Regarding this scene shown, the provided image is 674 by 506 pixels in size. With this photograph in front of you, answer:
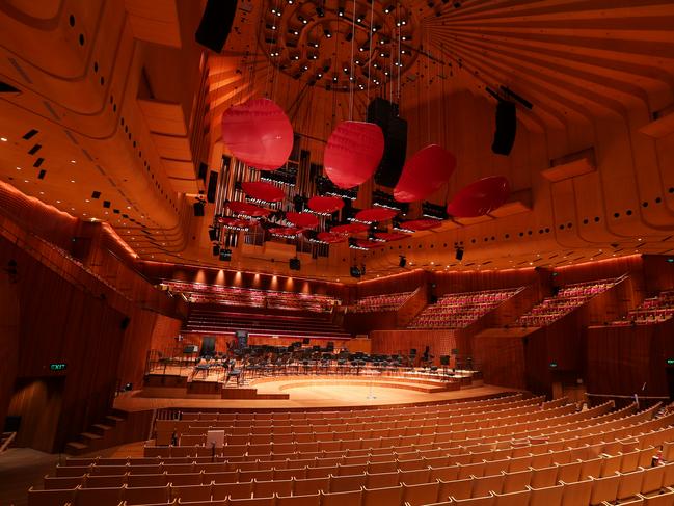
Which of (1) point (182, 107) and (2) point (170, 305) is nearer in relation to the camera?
(1) point (182, 107)

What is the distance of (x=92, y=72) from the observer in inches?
192

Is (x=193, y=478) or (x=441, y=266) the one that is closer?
(x=193, y=478)

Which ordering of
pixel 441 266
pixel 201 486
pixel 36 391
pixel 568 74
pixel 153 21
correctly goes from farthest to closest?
pixel 441 266
pixel 568 74
pixel 36 391
pixel 153 21
pixel 201 486

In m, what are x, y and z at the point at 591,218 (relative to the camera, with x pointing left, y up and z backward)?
(-7.49, 1.01, -11.39)

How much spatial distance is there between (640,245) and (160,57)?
1489 cm

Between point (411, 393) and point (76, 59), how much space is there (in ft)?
32.0

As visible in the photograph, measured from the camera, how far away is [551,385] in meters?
12.0

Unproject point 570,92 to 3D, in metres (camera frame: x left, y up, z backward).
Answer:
(-6.35, 4.35, -10.52)

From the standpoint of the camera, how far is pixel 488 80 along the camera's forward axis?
11.7 m

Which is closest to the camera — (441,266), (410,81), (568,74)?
(568,74)

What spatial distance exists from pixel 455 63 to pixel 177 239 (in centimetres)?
1133

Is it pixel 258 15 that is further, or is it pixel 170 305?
pixel 170 305

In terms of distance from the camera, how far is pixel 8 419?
20.3 ft

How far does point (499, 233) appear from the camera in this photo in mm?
14422

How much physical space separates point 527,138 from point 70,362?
14.5m

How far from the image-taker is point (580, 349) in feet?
41.5

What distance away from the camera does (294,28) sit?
11234mm

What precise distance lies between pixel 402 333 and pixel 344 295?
7097 mm

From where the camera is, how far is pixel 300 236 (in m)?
20.6

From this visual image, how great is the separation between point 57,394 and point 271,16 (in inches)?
392

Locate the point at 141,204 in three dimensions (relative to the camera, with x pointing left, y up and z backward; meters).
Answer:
(5.08, 1.27, -10.06)

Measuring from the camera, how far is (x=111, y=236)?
14.8m
